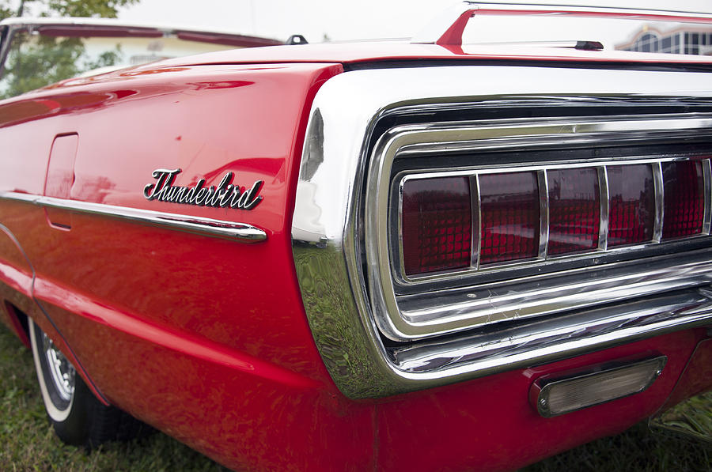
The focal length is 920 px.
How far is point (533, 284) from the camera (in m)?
2.260
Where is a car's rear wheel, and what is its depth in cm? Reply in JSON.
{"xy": [76, 400], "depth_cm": 336.6}
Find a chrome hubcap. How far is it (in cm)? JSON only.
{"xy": [59, 369], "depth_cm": 363.8}
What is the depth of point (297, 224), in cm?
199.9
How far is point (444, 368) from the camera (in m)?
2.057
